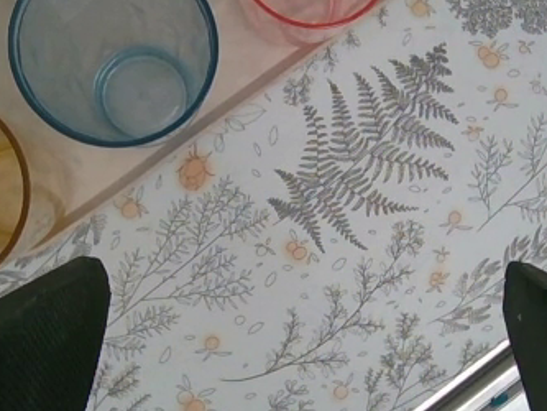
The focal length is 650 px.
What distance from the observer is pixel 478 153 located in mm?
426

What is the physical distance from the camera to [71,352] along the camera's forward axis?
0.128 m

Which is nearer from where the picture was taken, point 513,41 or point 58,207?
point 58,207

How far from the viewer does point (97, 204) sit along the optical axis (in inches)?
15.64

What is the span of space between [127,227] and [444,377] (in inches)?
8.99

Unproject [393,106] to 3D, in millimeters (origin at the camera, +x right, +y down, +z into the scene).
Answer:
(79, -65, 419)

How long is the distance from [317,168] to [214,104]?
0.253ft

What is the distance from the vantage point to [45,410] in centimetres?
11.6

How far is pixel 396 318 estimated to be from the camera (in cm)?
42.1

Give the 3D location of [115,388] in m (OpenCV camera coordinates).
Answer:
(-0.097, 0.113, 0.403)

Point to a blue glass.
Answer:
(114, 43)

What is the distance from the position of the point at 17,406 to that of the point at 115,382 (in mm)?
312

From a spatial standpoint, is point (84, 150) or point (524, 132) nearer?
point (84, 150)

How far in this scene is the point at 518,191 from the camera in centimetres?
42.9

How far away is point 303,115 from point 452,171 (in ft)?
0.350

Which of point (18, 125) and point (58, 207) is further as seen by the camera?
point (18, 125)

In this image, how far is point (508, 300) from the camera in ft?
0.468

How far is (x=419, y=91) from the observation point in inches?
16.57
